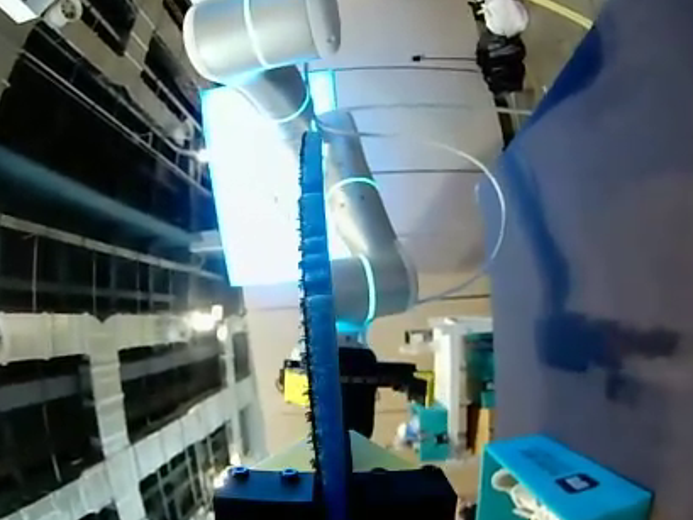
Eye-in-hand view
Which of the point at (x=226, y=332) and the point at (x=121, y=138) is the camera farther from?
point at (x=226, y=332)
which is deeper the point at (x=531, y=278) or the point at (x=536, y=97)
point at (x=536, y=97)
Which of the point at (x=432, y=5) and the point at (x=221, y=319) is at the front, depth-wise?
point at (x=432, y=5)
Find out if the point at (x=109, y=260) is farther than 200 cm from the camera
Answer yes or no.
yes
